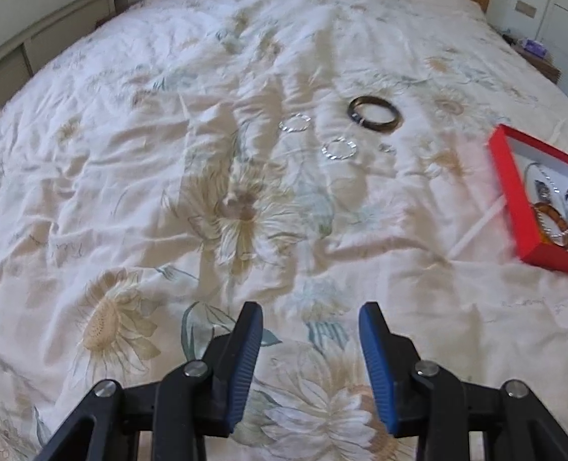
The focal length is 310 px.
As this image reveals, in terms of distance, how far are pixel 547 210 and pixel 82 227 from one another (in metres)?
0.551

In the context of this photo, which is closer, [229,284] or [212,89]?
[229,284]

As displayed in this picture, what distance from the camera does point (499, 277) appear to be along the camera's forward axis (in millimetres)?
250

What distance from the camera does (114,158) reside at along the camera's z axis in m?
0.322

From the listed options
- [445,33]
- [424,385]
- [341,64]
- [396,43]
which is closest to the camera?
[424,385]

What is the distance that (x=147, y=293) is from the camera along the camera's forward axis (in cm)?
20.6

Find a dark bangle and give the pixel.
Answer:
(375, 114)

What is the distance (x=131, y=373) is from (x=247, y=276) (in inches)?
4.86

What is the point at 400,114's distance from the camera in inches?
15.86

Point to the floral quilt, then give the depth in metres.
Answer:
(164, 192), 0.279 metres

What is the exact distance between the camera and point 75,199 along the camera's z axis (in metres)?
0.295

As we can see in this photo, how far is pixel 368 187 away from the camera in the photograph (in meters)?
0.323

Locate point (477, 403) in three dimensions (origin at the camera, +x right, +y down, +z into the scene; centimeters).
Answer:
(5.0, 4.7, 6.1)

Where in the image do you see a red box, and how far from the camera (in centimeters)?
[503, 172], 31.4 centimeters

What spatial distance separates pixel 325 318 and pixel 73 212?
285 millimetres

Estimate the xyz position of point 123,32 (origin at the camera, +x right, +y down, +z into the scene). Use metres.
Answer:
(-0.504, -0.593, 0.711)

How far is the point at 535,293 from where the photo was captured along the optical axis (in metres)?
0.237

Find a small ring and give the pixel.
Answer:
(387,147)

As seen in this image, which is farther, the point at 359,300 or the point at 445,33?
the point at 445,33

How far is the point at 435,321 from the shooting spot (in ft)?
0.706

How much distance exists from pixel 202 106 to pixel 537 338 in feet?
1.543
